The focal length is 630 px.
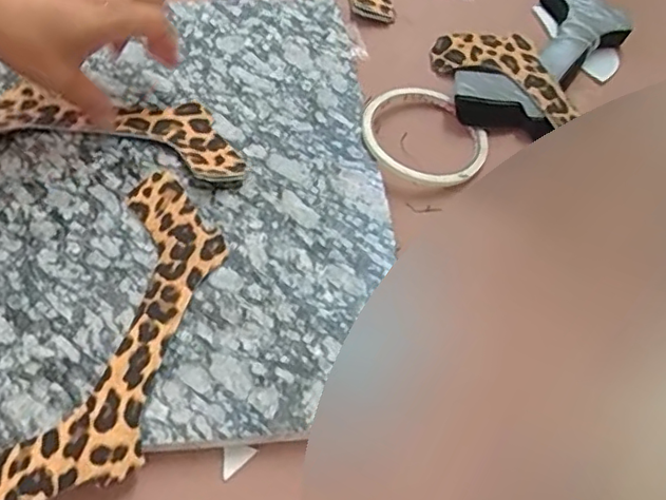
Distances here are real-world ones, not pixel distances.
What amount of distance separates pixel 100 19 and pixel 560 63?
0.334 metres

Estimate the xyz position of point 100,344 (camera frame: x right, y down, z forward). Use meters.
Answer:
(-0.130, 0.053, 0.347)

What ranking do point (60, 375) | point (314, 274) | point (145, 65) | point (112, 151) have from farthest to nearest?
point (145, 65), point (112, 151), point (314, 274), point (60, 375)

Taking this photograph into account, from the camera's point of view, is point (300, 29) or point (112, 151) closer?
point (112, 151)

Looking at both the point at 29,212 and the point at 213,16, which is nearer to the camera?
the point at 29,212

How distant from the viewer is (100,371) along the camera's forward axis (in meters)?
0.338

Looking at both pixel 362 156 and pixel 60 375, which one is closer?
pixel 60 375

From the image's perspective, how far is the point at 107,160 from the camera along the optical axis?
1.356 ft

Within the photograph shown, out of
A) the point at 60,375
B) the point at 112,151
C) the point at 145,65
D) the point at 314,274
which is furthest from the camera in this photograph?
the point at 145,65

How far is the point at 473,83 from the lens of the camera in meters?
0.461

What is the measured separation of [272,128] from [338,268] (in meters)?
0.121

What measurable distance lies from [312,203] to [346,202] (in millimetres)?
22

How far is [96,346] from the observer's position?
346mm

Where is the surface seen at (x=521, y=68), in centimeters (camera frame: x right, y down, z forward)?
(14.1, -13.7, 47.1)

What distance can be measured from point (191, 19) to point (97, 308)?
0.856ft

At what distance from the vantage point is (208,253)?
37.5cm

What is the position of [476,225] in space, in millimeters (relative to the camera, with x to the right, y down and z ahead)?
(97, -17, 432)

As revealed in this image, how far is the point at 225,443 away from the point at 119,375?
0.067 meters

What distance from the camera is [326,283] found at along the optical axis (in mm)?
375

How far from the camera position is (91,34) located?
35.6 cm

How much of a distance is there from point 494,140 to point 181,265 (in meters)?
0.248

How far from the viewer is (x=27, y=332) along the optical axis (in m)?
0.346

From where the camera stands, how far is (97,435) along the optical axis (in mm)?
313
